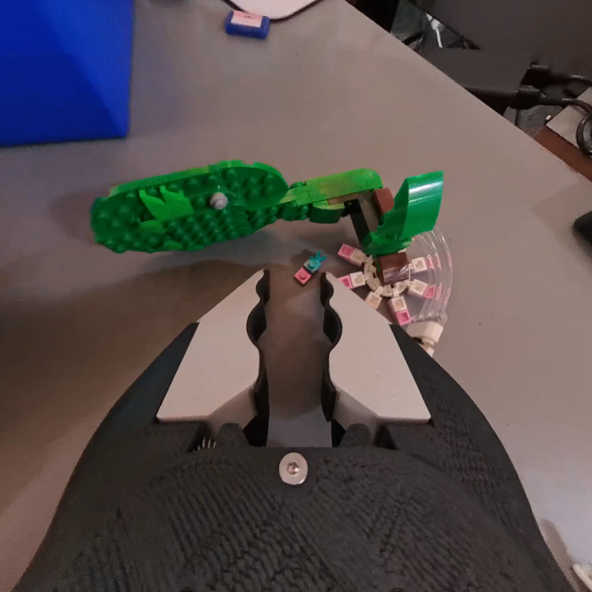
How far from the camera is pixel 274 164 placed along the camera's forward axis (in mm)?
181

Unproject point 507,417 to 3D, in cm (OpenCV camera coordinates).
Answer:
(11.7, 6.7, 13.7)

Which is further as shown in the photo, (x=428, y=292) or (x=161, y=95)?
(x=161, y=95)

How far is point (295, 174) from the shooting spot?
0.179m

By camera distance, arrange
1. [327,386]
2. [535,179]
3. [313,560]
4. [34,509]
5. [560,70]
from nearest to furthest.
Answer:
[313,560], [327,386], [34,509], [535,179], [560,70]

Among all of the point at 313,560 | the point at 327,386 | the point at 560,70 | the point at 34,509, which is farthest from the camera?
the point at 560,70

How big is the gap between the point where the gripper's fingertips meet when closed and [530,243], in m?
0.162

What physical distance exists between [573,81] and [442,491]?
0.366 metres

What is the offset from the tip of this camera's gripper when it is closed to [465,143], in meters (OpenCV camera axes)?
(0.131, -0.105, 0.039)

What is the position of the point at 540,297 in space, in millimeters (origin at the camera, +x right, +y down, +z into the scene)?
(156, 1, 158)

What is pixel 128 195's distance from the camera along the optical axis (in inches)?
3.86

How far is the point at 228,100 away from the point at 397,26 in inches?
9.85

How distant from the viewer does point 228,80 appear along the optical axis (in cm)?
20.3

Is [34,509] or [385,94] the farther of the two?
[385,94]

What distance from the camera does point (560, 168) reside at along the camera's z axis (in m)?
0.188

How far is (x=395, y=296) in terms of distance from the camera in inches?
5.80

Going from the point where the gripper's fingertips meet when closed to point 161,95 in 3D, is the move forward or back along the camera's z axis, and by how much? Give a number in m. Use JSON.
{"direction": "forward", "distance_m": 0.042}

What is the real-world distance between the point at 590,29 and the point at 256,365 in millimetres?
381

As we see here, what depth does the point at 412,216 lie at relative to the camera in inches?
4.26

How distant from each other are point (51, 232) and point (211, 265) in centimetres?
10.6

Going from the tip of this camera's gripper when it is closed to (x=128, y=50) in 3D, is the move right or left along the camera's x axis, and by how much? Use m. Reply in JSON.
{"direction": "left", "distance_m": 0.132}

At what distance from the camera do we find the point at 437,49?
0.250 m

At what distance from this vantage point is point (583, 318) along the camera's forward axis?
15.5 centimetres

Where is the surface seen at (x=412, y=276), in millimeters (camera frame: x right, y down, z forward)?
(74, -12, 158)

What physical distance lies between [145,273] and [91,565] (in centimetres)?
14.1

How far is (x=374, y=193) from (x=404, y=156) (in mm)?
89

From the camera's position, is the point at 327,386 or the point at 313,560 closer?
the point at 313,560
